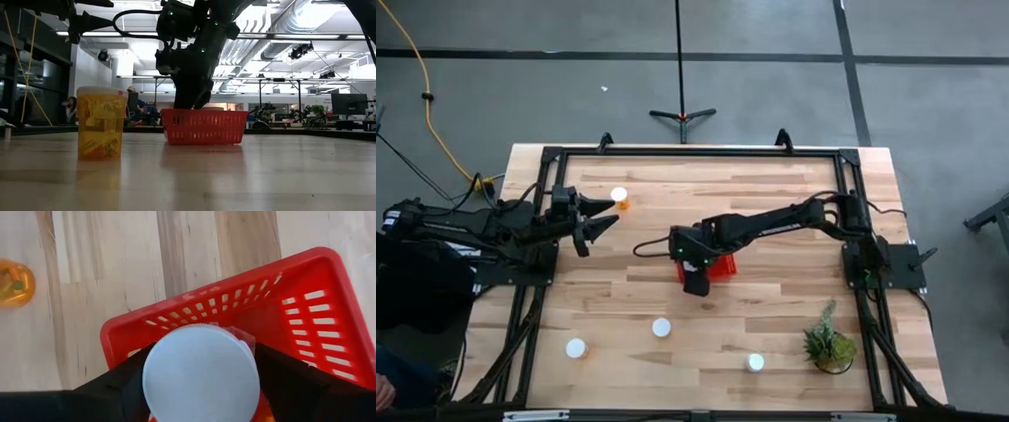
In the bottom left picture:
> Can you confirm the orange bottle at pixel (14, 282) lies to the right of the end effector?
No.
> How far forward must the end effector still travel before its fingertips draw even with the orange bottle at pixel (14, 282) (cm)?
5.2cm from the fingertips.
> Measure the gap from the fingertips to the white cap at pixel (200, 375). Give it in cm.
Around 4.0cm, I'd say.
